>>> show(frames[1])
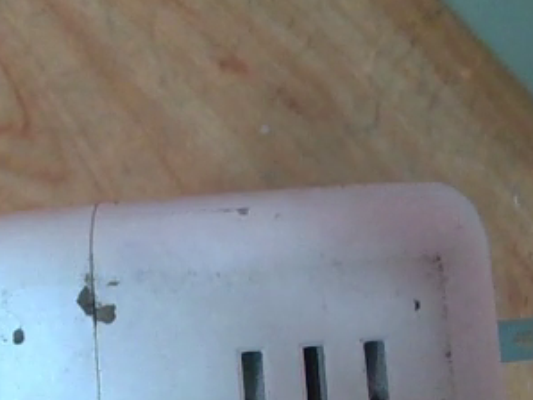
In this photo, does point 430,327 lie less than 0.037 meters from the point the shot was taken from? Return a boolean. false
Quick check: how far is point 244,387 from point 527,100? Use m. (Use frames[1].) 0.204 meters
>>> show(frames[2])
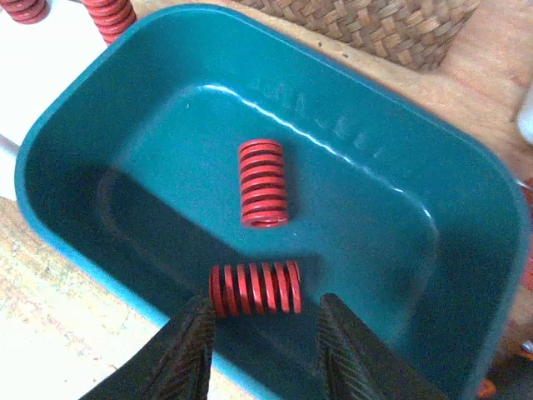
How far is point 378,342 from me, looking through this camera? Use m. 0.064 meters
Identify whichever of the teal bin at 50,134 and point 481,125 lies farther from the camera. point 481,125
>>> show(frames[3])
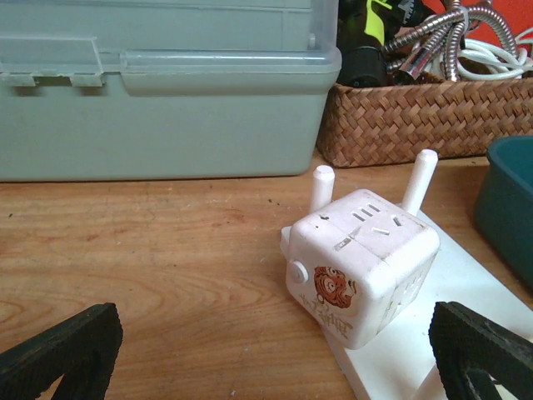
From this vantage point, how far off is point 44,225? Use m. 0.261 meters
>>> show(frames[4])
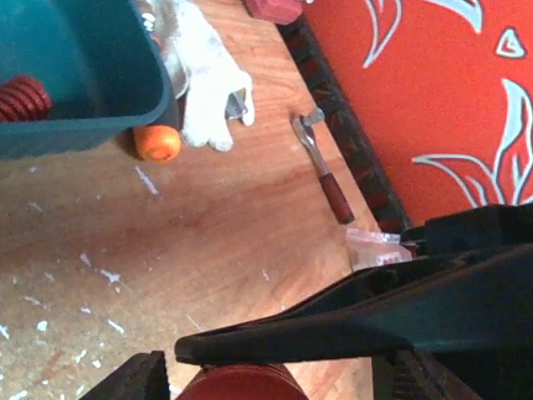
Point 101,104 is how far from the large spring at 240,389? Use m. 0.325 meters
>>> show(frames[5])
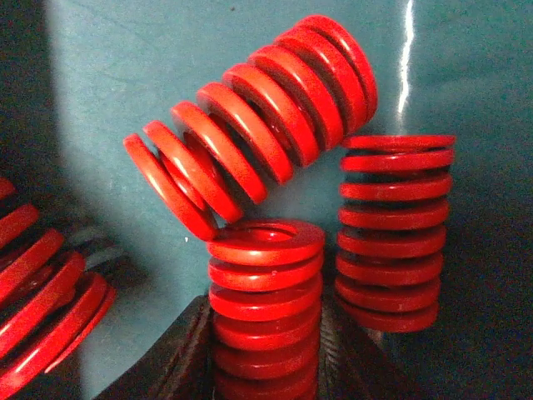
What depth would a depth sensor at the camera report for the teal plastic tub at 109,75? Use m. 0.081 meters
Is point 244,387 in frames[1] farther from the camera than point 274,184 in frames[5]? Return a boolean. false
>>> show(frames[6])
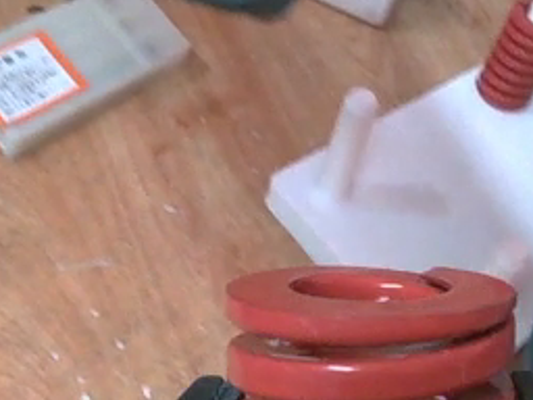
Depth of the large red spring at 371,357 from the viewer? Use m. 0.075 meters
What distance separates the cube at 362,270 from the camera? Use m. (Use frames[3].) 0.141 meters
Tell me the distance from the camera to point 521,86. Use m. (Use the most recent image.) 0.382 meters
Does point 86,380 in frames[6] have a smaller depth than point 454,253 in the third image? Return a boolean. false
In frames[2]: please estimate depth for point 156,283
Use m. 0.185 meters
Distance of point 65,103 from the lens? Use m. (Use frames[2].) 0.171 meters
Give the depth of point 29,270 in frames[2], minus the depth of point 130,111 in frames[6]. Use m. -0.172 meters
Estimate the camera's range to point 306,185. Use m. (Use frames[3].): 0.319 meters
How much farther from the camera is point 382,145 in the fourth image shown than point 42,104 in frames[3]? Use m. 0.511 meters
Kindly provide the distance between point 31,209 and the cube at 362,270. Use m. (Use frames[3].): 0.284 meters
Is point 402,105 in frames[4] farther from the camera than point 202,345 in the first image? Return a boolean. true
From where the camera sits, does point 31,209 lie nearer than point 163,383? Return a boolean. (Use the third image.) false
